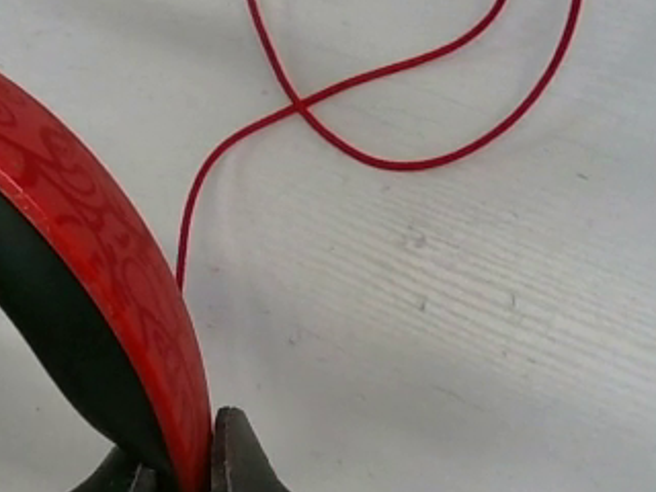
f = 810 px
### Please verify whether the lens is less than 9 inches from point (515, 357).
Nope.

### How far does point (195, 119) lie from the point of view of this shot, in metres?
0.31

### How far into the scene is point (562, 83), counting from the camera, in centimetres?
29

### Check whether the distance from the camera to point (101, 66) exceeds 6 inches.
Yep.

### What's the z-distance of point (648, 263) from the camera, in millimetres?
282

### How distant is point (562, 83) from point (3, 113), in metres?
0.23

